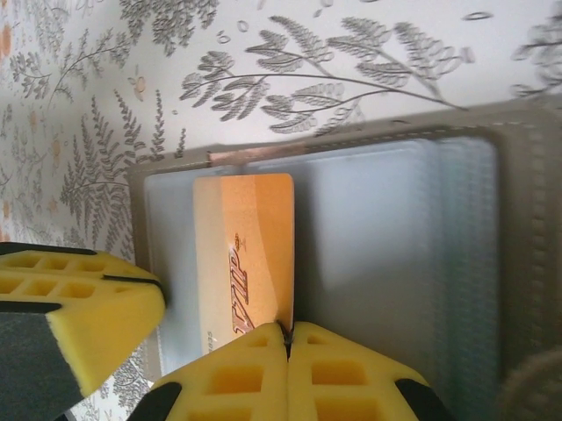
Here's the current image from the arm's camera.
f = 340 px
Could you estimate how far the surface at (116, 210) is from the camera, in m? Round it. Number only. 0.19
Could you estimate how far the surface at (278, 113) is from the camera, in m? Round it. Number only. 0.11
Could you estimate how far the surface at (326, 54) is from the camera, in m? Round it. Number only. 0.10
Could you estimate how far the surface at (268, 191) is from the camera, in m? Round it. Number only. 0.09
